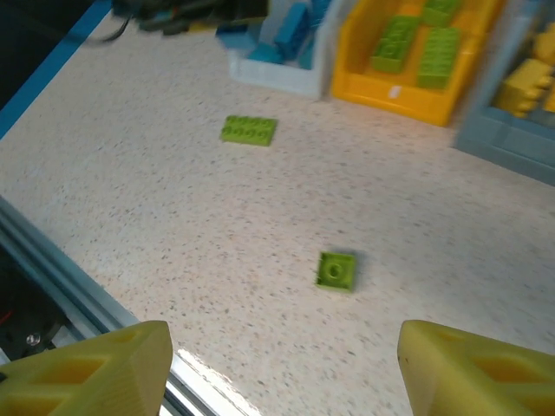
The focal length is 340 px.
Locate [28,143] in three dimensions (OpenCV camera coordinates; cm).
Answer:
(-39.0, -10.6, 52.2)

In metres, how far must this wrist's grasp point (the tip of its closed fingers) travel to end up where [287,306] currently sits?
0.236

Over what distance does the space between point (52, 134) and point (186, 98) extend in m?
0.230

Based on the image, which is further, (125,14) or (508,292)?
(508,292)

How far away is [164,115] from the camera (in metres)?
0.460

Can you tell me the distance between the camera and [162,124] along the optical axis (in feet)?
1.492

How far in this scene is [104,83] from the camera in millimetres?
522

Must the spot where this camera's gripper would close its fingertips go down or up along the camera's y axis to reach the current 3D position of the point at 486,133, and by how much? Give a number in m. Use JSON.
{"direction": "up", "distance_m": 0.098}

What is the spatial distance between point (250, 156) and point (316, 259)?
0.147 metres

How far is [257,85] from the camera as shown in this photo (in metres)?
0.397

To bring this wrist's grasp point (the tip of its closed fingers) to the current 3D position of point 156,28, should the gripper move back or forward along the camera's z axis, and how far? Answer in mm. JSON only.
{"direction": "forward", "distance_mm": 143}

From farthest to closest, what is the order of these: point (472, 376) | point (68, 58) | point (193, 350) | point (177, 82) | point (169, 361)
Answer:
point (68, 58) → point (177, 82) → point (193, 350) → point (169, 361) → point (472, 376)

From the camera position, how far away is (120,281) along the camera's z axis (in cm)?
38.4

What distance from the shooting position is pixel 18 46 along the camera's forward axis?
0.579 meters

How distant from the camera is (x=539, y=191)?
296 millimetres

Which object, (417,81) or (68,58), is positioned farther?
(68,58)

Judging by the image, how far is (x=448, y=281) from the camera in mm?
291

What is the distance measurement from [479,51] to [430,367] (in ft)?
1.069

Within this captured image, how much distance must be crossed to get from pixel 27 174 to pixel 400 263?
527mm

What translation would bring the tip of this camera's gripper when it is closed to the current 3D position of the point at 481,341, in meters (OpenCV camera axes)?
(0.044, -0.006, -0.018)

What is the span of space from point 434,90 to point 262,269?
0.261 m

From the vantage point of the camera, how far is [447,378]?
0.068m

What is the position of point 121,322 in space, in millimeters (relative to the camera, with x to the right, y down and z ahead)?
(-171, 121, 367)

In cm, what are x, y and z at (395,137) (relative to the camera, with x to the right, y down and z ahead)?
(12.2, -7.8, 35.4)

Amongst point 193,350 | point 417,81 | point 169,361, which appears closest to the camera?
point 169,361

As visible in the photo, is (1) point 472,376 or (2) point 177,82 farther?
(2) point 177,82
